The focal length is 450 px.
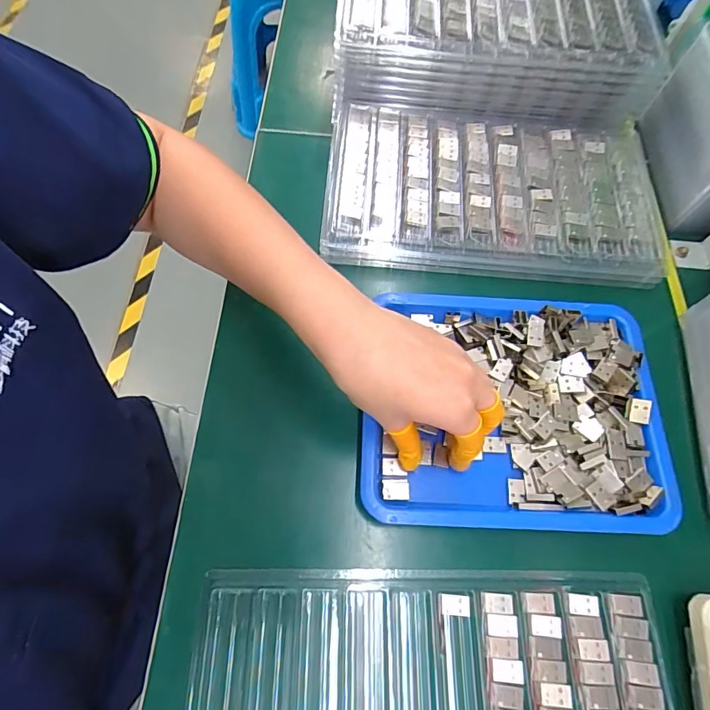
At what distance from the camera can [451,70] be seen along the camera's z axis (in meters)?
0.411

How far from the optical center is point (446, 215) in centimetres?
39.5

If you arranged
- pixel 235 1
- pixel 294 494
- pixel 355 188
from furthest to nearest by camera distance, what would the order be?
pixel 235 1
pixel 355 188
pixel 294 494

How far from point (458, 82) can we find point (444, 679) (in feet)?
1.559

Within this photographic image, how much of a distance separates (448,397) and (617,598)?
0.188m

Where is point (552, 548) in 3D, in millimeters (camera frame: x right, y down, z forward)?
(140, 137, 322)

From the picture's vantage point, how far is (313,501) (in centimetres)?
32.5

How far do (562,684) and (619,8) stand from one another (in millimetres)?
556

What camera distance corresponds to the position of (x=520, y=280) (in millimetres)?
406

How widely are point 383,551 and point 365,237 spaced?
24.5cm

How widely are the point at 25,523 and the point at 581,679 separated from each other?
0.321 metres

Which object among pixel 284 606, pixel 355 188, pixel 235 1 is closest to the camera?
pixel 284 606

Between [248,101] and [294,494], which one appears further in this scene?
[248,101]

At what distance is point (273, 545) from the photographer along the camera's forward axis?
0.309 metres

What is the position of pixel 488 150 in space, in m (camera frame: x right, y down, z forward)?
(0.124, -0.190, 0.422)

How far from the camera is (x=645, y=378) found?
1.112 ft

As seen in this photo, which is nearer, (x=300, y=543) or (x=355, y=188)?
(x=300, y=543)

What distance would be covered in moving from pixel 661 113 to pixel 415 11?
0.857 ft

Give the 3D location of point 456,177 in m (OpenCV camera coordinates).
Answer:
(0.093, -0.161, 0.413)

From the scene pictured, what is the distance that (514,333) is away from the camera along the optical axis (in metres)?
0.355

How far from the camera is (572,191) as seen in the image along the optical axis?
0.411m

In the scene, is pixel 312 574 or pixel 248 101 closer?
pixel 312 574

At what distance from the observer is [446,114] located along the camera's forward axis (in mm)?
451
